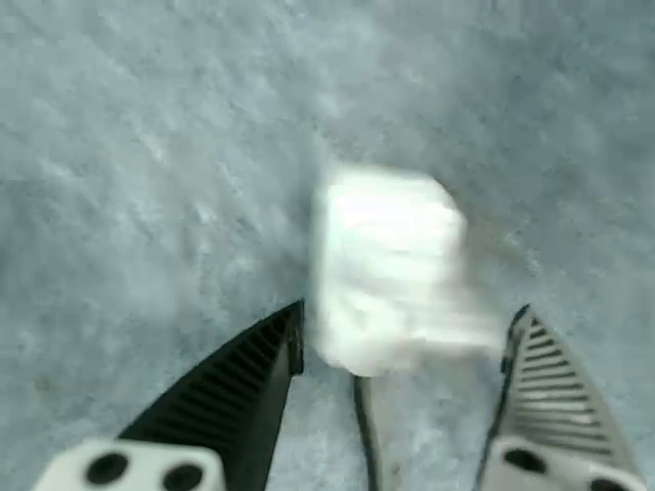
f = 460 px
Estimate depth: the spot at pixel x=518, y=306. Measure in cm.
13.4

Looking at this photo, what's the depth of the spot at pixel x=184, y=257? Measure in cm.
11.2

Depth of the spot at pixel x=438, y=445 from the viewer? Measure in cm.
16.6

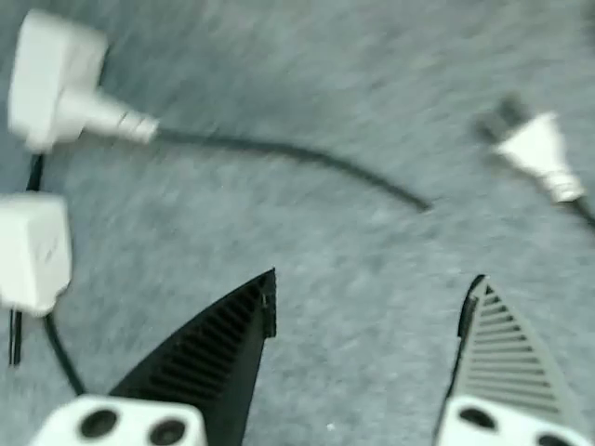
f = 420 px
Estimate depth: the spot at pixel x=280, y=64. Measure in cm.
18.5

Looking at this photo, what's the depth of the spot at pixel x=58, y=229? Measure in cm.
19.9

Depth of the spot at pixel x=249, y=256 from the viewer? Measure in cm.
20.3

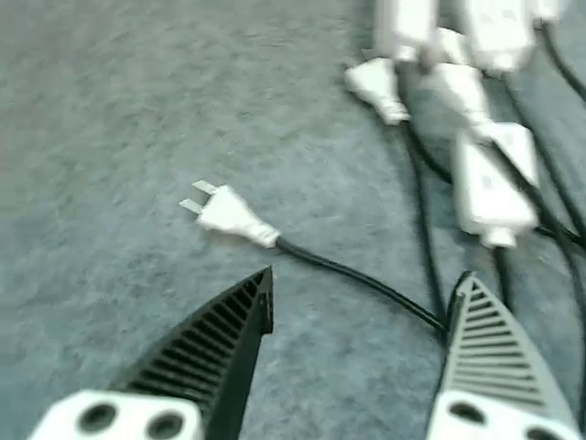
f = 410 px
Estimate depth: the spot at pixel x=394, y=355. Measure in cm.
18.7

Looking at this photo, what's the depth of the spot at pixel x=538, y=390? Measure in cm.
7.9

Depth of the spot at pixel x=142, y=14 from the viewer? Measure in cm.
28.1

